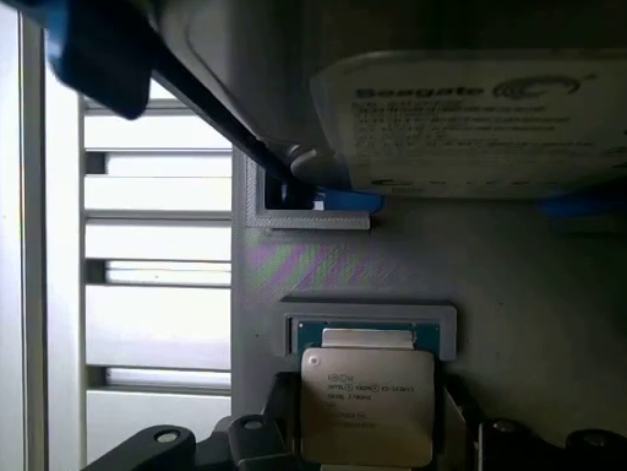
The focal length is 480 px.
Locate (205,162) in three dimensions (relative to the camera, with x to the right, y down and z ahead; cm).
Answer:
(-3.8, -2.6, 17.3)

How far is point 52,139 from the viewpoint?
7.05 inches

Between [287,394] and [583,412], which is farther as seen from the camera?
[583,412]

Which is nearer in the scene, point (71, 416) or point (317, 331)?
point (317, 331)

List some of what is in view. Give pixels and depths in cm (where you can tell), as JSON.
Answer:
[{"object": "hard drive", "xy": [512, 115]}, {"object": "cpu", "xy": [365, 406], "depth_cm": 14.2}]

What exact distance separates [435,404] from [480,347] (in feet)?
0.090

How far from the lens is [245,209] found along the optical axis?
16.5 centimetres

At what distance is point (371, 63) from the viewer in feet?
0.140

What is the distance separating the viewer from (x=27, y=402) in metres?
0.179

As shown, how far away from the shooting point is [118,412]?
0.177 metres

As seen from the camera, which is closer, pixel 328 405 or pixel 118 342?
pixel 328 405

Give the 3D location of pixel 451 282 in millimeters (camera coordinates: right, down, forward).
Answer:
(46, 16, 158)

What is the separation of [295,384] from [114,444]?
82 millimetres

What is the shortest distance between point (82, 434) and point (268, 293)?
9.1 cm

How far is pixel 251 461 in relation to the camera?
0.290 feet

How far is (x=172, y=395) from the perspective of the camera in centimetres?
17.5

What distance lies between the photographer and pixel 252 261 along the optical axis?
0.165 metres

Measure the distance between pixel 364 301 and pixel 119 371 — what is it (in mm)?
95
